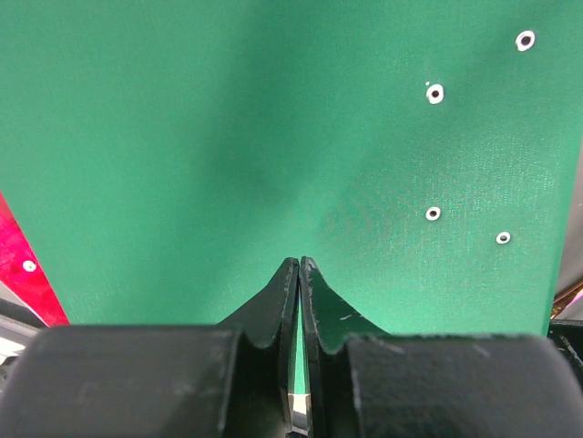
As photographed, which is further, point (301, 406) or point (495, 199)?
point (301, 406)

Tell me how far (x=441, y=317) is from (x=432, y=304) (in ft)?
0.033

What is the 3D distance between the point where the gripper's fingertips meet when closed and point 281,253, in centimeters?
3.8

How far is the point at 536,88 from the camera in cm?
13.5

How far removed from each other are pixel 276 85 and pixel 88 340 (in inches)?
5.26

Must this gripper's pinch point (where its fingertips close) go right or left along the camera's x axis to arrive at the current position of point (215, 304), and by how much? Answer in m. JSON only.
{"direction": "left", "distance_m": 0.049}

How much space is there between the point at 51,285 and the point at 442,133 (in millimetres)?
239

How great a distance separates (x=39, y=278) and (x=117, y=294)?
6.3 cm

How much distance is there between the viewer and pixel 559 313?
27.9cm

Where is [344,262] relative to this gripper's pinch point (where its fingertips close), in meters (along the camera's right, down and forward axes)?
(0.024, 0.003, 0.034)

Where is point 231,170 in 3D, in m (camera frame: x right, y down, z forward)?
(-0.031, -0.023, 0.169)

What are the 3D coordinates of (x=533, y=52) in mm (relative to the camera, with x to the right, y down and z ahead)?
(88, -62, 130)

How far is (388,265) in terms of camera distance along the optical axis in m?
0.180

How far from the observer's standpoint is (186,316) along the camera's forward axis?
21.9cm

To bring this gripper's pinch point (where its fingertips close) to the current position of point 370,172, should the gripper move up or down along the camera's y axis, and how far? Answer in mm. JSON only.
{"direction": "up", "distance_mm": 40}

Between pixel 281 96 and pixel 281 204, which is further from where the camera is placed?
pixel 281 204

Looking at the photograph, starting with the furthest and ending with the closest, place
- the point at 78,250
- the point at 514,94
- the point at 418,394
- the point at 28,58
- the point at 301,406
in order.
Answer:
1. the point at 301,406
2. the point at 78,250
3. the point at 28,58
4. the point at 514,94
5. the point at 418,394

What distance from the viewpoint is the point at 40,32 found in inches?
5.96

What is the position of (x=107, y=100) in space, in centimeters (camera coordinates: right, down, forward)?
(-8.7, -5.4, 16.2)

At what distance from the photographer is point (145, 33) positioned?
0.146m

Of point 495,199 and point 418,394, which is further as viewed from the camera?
point 495,199

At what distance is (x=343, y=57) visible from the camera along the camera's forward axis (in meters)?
0.140

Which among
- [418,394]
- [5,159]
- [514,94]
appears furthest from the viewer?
[5,159]

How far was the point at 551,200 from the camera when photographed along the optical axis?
154mm

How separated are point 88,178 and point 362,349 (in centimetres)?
19.0

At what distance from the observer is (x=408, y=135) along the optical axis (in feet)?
0.491
